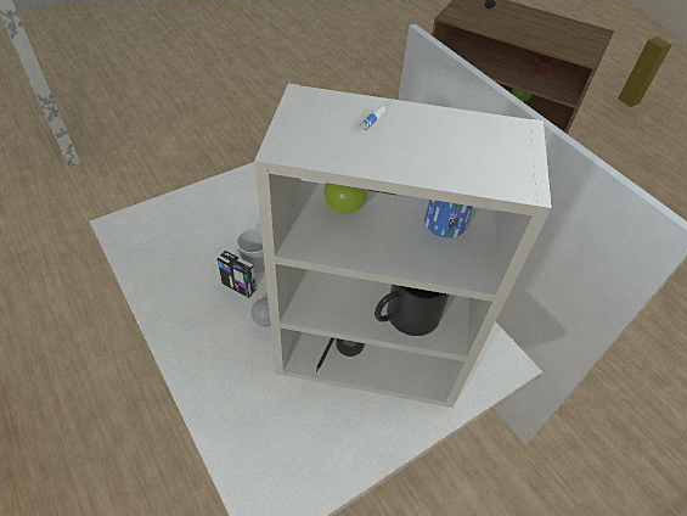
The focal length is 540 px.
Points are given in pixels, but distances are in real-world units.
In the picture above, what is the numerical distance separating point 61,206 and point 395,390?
6.061 feet

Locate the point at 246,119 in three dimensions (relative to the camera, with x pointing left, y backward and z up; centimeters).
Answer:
(48.3, -268.0, 68.4)

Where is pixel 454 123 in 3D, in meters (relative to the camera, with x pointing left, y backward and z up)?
(-0.138, -0.677, 0.168)

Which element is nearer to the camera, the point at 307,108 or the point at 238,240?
the point at 307,108

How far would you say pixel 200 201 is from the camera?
128.6 centimetres

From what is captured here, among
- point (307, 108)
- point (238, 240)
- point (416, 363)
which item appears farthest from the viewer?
point (238, 240)

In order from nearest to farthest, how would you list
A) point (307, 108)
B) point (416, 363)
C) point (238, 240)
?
1. point (307, 108)
2. point (416, 363)
3. point (238, 240)

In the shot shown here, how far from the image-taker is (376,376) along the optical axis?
999 mm

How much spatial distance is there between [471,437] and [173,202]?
1.148m

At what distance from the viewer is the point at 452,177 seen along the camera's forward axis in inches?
24.14

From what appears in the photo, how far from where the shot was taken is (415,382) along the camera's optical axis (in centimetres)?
99.5

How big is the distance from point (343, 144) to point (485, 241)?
27.1cm

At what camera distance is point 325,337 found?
1.046 metres

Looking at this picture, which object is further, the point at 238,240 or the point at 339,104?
the point at 238,240

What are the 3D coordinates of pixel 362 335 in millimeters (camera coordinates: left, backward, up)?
(-31, -861, -123)

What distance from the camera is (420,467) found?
1633 millimetres

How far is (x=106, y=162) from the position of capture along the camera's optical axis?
243.0 cm

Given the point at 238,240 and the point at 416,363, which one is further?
the point at 238,240

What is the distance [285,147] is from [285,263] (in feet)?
0.590

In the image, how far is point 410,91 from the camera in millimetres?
1485

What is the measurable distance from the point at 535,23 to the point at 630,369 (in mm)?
1253

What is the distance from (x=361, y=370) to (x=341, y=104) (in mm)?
515

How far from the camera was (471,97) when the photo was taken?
129.2cm
